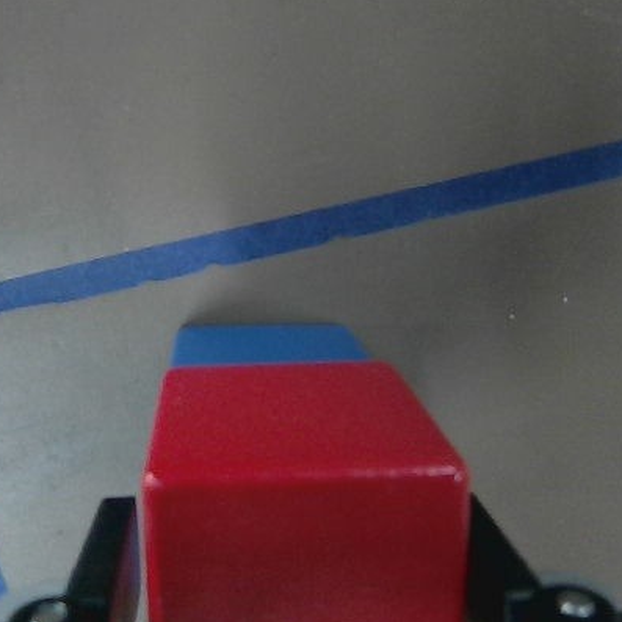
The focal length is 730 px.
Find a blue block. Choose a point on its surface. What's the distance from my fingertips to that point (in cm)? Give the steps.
Where the fingertips would meet: pixel (285, 528), depth ≈ 16.0 cm
Blue block: pixel (268, 343), depth ≈ 19.0 cm
Ahead = object depth - fingertip depth = 19.0 - 16.0 = 3.0 cm
Right of the fingertips ≈ -0.2 cm
Down from the fingertips ≈ -3.7 cm
Straight-line distance = √(ahead² + right² + down²) = √(3.0² + (-0.2)² + (-3.7)²) = 4.8 cm
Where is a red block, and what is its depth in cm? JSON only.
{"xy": [303, 519], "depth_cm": 11.0}
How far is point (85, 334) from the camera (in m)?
0.203
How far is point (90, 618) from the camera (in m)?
0.111
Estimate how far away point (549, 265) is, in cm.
20.2
